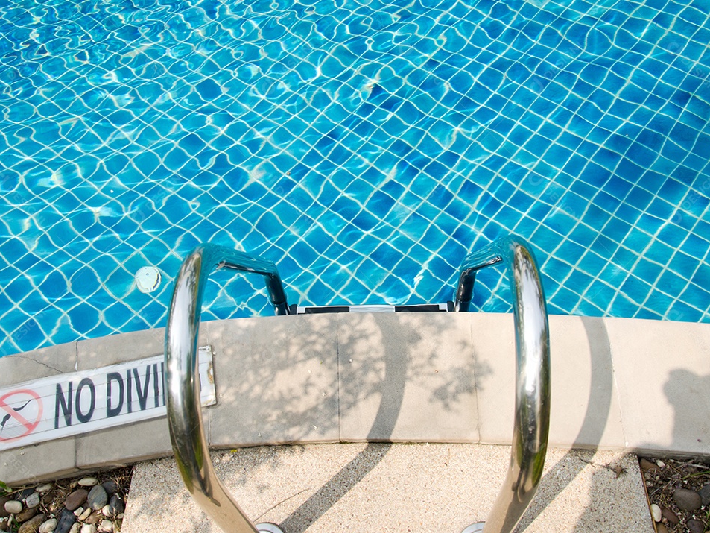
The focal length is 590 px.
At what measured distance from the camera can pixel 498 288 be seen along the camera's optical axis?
4334 millimetres

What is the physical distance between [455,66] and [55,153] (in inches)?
142

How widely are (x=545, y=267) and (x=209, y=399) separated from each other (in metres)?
2.62

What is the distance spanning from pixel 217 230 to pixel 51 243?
1.28m

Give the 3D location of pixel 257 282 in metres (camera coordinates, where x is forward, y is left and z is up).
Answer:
(4.41, 0.73, -0.12)

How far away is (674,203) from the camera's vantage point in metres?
4.51

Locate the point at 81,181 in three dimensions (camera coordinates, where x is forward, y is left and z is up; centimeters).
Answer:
(488, 226, 70)

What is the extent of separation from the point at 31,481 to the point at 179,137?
10.1 feet

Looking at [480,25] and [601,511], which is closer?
[601,511]

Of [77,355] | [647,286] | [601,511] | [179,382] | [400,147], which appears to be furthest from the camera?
[400,147]

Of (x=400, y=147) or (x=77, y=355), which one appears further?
(x=400, y=147)

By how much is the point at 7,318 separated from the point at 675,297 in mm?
4768

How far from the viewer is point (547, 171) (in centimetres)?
476

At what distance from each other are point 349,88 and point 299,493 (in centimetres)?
374

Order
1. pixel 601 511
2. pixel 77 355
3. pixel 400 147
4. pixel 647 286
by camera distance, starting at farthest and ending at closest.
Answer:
pixel 400 147 → pixel 647 286 → pixel 77 355 → pixel 601 511

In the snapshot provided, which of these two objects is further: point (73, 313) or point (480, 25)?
point (480, 25)

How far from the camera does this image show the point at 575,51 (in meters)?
5.42

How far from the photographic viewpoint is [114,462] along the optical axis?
2.95 m

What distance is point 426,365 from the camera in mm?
3167

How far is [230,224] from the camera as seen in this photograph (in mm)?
4662

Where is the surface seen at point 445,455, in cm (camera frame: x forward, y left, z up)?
(291, -44, -93)

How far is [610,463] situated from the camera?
9.35 ft

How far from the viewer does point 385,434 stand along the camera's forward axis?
295cm
